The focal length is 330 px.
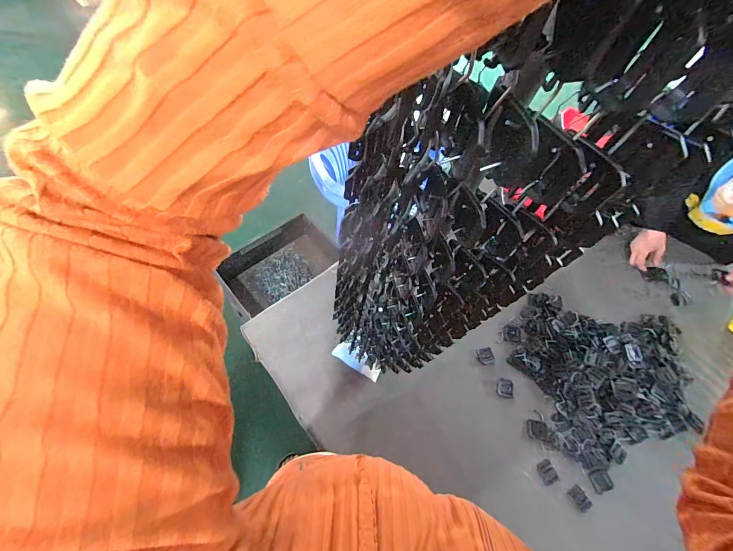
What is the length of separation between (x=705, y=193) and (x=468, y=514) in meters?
1.15

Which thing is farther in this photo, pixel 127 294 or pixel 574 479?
pixel 574 479

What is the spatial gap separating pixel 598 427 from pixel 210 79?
3.199ft

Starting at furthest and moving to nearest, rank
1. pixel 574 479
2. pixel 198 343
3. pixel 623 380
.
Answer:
pixel 623 380
pixel 574 479
pixel 198 343

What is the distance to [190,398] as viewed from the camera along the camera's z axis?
11.2cm

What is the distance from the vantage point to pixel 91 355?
9.7cm

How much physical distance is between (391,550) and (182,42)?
22.2cm

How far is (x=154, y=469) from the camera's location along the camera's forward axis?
9.6cm

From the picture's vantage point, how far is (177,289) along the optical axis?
11.5cm

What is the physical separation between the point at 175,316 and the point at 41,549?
6.3 centimetres

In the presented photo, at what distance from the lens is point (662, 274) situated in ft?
3.21

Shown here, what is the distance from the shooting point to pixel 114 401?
0.10 metres

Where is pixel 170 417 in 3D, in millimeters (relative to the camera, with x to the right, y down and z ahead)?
(-61, 44, 103)

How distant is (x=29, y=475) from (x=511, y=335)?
2.995 feet

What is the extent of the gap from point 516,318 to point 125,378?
92.1 centimetres

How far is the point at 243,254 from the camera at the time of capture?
3.394 feet

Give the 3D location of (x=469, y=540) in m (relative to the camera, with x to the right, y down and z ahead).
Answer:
(0.066, 0.171, 0.215)

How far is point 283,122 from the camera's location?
0.313ft

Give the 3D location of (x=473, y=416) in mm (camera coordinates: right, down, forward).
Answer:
(243, 321, 760)

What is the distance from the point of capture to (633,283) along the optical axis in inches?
38.16

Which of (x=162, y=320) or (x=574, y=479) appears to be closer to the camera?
(x=162, y=320)

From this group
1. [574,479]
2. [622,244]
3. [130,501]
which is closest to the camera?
[130,501]

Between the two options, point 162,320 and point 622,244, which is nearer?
point 162,320
